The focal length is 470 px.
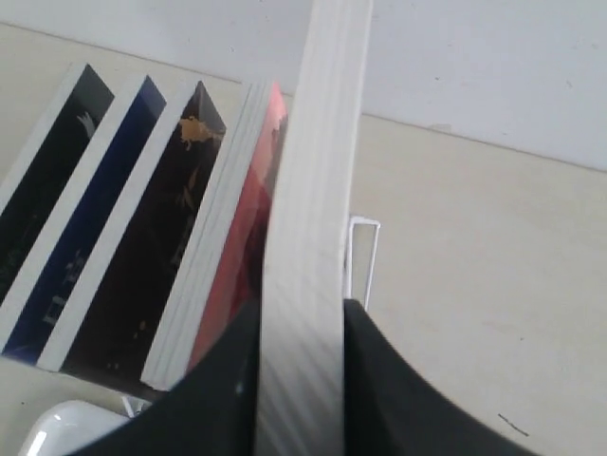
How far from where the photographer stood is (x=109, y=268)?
18.4 cm

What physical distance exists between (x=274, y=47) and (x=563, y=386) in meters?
0.37

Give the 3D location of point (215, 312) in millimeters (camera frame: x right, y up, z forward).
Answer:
(-33, -40, 180)

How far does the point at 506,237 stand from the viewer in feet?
1.29

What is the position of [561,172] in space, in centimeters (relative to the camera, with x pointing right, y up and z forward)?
(23.0, 3.2, 41.8)

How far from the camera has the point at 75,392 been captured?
0.37 metres

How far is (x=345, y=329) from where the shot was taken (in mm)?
99

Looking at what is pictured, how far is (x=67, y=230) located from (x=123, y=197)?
1.03 inches

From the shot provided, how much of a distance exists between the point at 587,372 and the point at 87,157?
1.168ft

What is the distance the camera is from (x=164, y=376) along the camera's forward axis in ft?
0.53

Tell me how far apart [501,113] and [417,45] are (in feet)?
0.32

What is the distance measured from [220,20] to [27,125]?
0.822 ft

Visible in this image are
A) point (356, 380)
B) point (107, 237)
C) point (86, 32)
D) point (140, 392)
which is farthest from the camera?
point (86, 32)

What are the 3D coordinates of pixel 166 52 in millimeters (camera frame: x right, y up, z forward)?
(-150, 173, 523)

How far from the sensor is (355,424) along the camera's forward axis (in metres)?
0.07

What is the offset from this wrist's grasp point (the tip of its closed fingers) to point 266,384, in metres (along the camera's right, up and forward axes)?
(-0.006, 0.002, -0.039)

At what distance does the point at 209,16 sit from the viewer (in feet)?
1.46

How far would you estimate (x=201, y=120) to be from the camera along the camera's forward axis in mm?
239

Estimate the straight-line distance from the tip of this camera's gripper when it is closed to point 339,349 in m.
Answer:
0.03

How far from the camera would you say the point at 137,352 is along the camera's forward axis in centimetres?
21.0

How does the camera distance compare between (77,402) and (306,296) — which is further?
(77,402)

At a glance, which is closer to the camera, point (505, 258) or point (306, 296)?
point (306, 296)

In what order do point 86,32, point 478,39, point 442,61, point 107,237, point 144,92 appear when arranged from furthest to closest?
point 86,32, point 442,61, point 478,39, point 144,92, point 107,237

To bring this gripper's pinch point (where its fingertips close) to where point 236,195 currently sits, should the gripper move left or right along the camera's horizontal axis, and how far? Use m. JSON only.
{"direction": "left", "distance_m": 0.027}

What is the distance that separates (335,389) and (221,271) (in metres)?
0.11

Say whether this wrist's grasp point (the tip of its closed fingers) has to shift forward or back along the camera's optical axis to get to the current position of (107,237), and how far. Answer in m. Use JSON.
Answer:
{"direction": "forward", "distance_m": 0.071}

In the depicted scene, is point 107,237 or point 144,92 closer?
point 107,237
